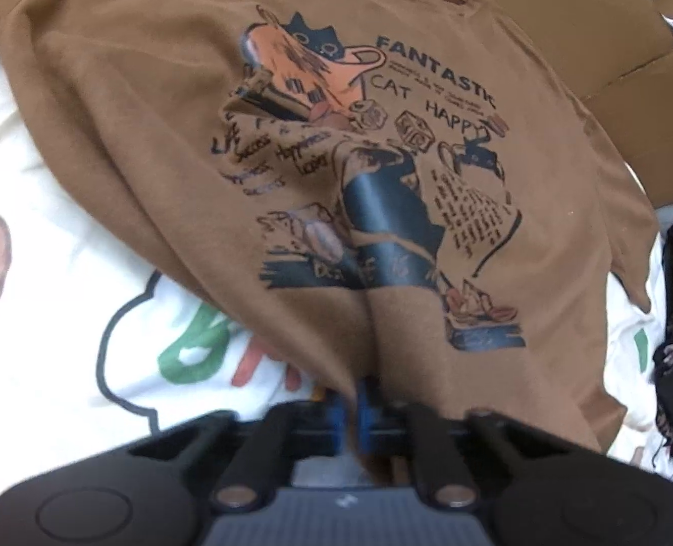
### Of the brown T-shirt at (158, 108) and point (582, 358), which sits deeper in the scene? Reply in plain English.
Checking the brown T-shirt at (158, 108) against point (582, 358), the farther from the camera turns out to be point (582, 358).

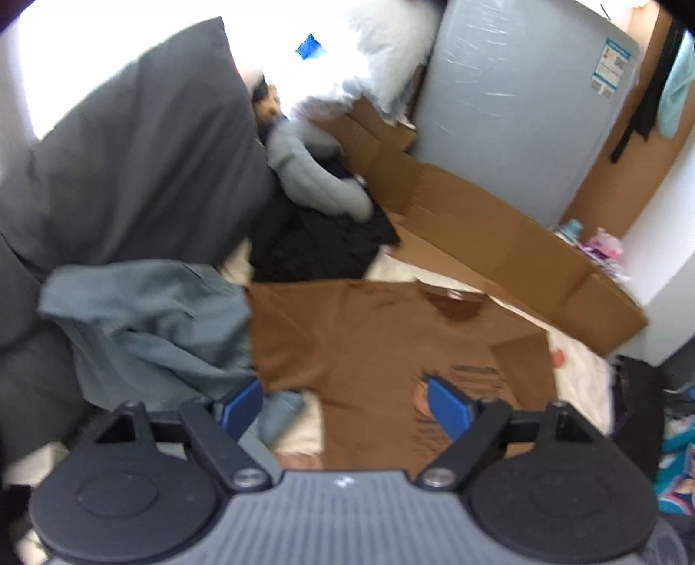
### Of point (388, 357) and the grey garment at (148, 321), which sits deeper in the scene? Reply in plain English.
Checking point (388, 357) against the grey garment at (148, 321), the farther from the camera turns out to be point (388, 357).

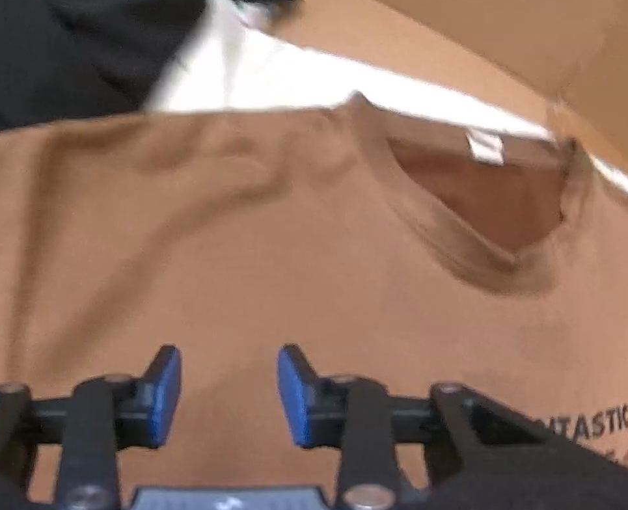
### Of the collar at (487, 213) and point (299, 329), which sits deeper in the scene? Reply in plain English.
Checking the collar at (487, 213) against point (299, 329), the farther from the camera turns out to be the collar at (487, 213).

